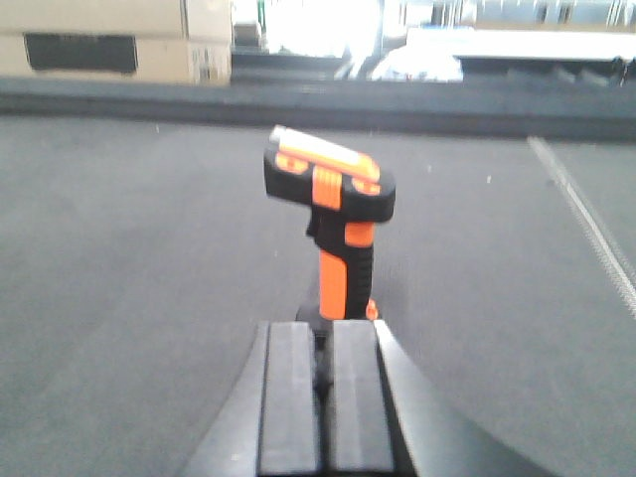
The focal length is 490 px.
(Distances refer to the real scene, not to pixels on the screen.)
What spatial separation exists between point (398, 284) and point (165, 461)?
28.5 centimetres

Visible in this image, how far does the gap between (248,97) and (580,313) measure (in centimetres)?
73.8

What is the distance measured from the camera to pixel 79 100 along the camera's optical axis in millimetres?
1068

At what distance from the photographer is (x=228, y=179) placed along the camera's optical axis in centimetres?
78.7

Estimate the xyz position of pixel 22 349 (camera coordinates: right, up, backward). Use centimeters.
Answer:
(-26.6, -11.2, -44.5)

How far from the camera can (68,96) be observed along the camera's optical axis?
3.498 feet

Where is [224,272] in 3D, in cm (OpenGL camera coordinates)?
(-10.5, -5.4, -55.1)

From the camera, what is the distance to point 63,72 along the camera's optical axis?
1.067m

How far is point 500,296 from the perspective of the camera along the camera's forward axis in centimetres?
50.8

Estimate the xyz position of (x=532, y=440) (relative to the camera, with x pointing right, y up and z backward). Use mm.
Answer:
(153, -155, -355)

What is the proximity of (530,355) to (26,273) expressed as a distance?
1.736 feet

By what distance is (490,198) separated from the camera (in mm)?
715

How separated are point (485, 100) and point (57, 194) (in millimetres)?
750

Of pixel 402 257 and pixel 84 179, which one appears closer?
pixel 402 257

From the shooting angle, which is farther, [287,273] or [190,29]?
[190,29]

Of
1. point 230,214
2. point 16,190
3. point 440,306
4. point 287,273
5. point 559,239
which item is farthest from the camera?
point 16,190

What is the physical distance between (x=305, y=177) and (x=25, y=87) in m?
0.984

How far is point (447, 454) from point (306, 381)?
2.9cm

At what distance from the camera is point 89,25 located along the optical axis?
3.306 ft

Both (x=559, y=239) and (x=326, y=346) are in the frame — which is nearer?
(x=326, y=346)

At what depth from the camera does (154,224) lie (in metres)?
0.657

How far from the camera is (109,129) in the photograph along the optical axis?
1.007 m

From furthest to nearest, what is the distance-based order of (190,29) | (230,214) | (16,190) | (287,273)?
(190,29) → (16,190) → (230,214) → (287,273)
